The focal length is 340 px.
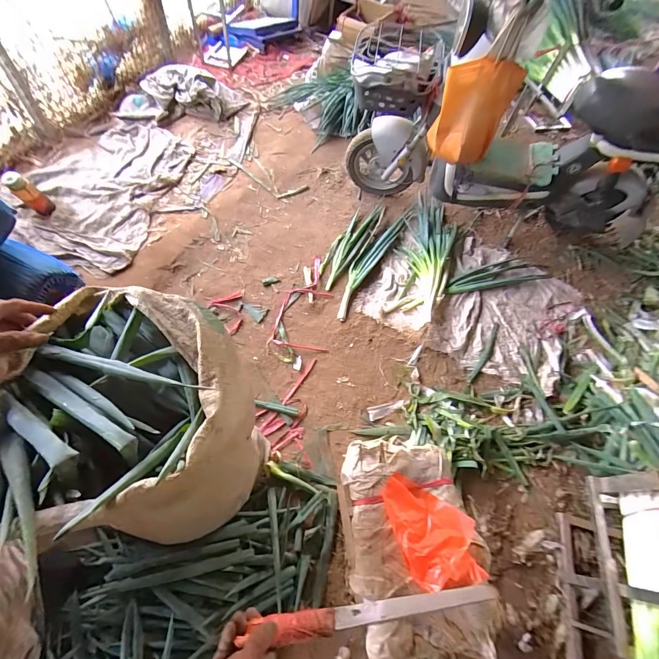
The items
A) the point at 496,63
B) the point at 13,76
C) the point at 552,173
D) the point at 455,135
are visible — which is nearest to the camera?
the point at 496,63

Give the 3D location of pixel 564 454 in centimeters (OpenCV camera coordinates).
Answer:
(78.2, 41.5, 111.4)

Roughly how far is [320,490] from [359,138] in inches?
54.00

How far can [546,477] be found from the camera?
42.48 inches

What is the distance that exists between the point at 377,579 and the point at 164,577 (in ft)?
1.563

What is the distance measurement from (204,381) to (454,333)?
104.7cm

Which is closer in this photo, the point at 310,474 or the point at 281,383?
the point at 310,474

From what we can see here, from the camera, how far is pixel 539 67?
5.792ft

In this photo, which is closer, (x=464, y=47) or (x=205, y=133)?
(x=464, y=47)

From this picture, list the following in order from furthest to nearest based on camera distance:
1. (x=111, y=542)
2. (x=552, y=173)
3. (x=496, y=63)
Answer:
1. (x=552, y=173)
2. (x=496, y=63)
3. (x=111, y=542)

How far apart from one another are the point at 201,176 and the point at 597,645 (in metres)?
2.223

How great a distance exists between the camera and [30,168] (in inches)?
59.89

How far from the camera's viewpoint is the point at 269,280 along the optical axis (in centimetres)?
137.2

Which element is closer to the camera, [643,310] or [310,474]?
[310,474]

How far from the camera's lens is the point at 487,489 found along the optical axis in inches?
41.58

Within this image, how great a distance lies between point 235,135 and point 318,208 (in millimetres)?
727

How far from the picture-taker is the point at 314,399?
3.846 ft

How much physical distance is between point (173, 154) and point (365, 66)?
112.8cm

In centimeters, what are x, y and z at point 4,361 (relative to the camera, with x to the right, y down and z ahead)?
(-45.6, 4.5, 47.0)

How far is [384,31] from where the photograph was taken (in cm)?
113.6

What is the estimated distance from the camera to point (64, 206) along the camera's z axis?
145.2cm

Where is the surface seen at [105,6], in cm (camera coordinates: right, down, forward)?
(-123.3, -177.8, 184.7)

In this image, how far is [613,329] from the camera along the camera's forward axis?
4.487ft
